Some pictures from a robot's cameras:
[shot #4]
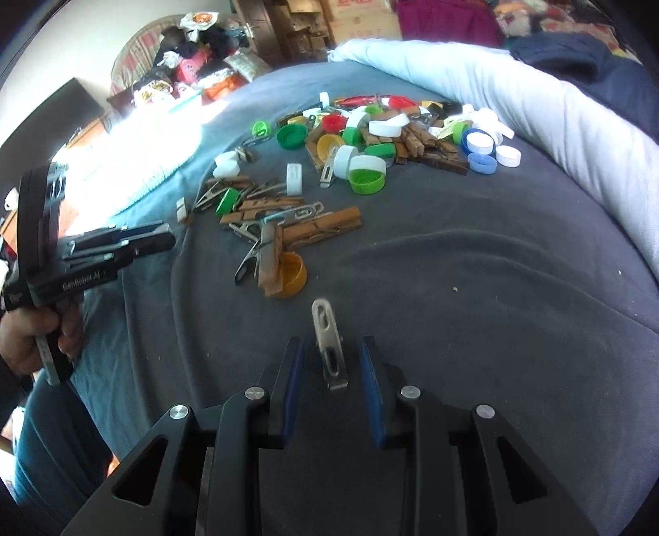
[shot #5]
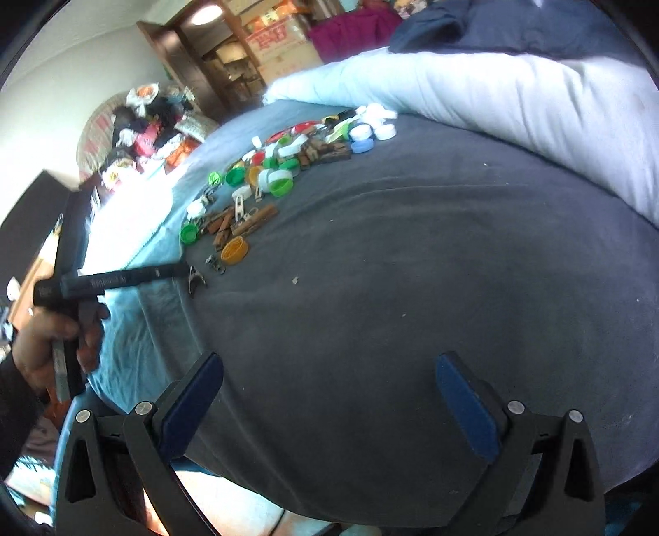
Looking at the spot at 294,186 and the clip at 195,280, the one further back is the spot at 294,186.
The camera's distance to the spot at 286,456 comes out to 11.5 cm.
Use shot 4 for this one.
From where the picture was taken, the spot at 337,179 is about 22.4 cm away.
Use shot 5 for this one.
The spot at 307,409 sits 13.0 cm from the camera.
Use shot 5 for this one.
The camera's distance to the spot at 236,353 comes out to 17.4 cm.
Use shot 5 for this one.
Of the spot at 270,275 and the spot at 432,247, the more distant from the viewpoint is the spot at 270,275.
